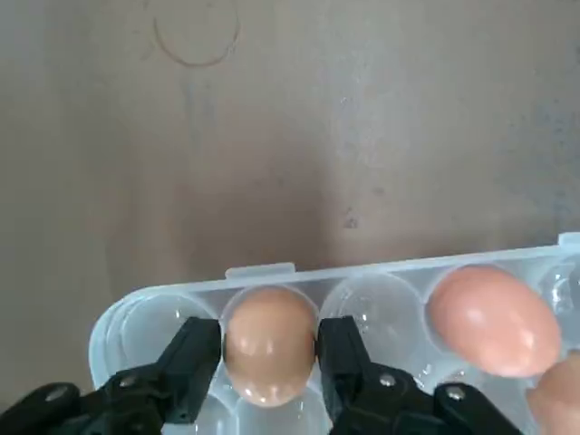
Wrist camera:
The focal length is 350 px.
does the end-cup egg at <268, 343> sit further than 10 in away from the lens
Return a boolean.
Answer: False
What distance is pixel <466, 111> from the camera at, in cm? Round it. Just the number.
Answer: 17
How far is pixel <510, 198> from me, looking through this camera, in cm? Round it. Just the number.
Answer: 18
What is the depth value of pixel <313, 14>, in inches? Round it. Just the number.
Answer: 7
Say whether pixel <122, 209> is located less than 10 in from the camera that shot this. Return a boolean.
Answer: True
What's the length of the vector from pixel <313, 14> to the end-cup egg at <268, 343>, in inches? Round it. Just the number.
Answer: 6
